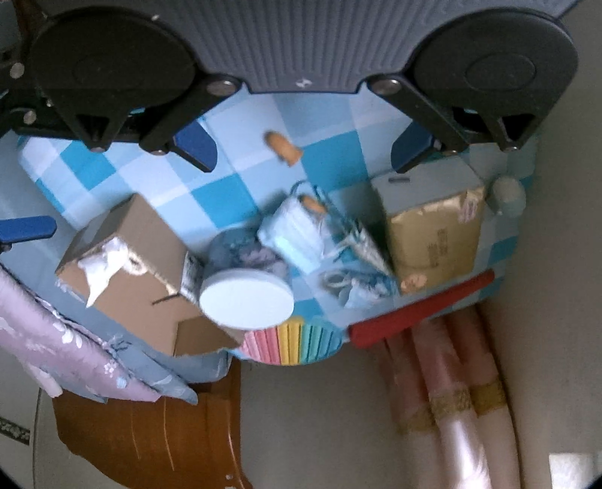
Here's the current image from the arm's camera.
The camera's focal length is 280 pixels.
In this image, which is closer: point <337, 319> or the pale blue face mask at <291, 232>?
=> the pale blue face mask at <291, 232>
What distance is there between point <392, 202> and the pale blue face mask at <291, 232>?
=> 9.8 centimeters
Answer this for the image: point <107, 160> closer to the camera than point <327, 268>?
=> yes
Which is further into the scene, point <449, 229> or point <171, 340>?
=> point <171, 340>
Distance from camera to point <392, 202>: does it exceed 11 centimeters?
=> yes
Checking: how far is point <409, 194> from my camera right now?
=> 22.5 centimeters
